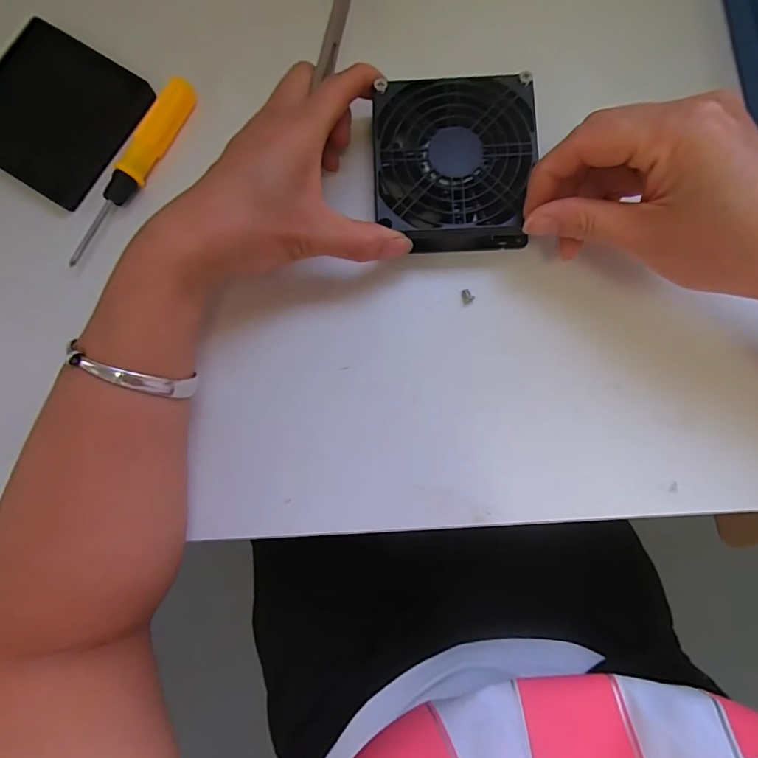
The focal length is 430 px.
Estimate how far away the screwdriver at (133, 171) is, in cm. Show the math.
Edges: (189, 83), (69, 264)
Physical size parallel to the image plane ~ 13.5 cm
Size in pixels = sqrt((189 - 69)**2 + (264 - 83)**2) = 217 px
Depth = focal length * physical size / size in pixels = 430 * 13.5 / 217 = 26.8 cm
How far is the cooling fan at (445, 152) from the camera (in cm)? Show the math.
Edges: (454, 78), (454, 251)
Physical size parallel to the image plane ~ 10.2 cm
Size in pixels = 251 - 78 = 173 px
Depth = focal length * physical size / size in pixels = 430 * 10.2 / 173 = 25.4 cm
